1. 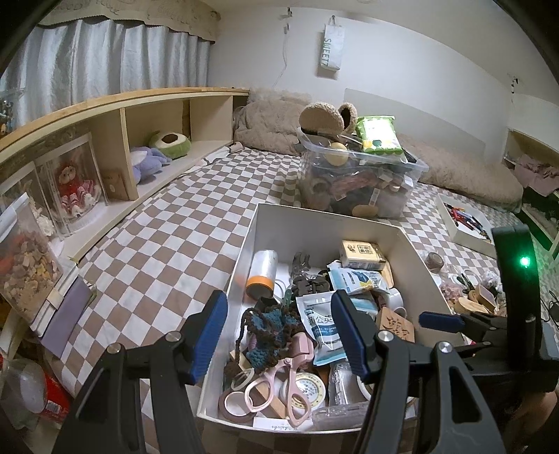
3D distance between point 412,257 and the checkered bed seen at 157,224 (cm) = 51.2
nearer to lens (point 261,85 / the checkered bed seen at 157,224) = checkered bed seen at 157,224
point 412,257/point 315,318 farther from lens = point 412,257
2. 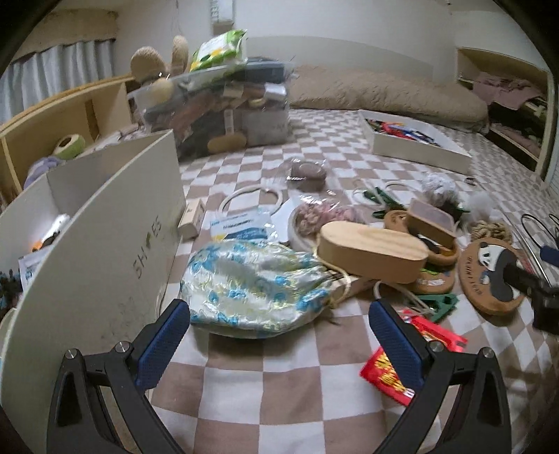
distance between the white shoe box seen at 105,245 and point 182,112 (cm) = 39.3
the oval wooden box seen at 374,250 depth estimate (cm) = 14.2
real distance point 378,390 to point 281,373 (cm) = 6.6
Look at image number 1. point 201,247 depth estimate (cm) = 39.8
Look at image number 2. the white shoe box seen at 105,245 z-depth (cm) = 9.3
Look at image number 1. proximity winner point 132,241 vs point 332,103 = point 132,241
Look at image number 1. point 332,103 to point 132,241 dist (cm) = 125.7
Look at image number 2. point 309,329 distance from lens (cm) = 14.3
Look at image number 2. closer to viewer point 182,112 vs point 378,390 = point 378,390
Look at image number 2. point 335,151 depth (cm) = 40.6
